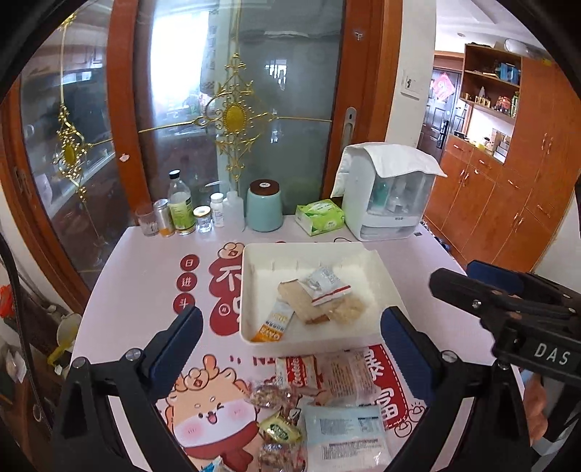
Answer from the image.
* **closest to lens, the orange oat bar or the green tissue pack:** the orange oat bar
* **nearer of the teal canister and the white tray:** the white tray
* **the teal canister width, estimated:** 4 inches
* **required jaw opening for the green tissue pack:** 4 inches
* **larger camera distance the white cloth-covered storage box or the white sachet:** the white cloth-covered storage box
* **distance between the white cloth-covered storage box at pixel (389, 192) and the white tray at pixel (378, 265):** 9 inches
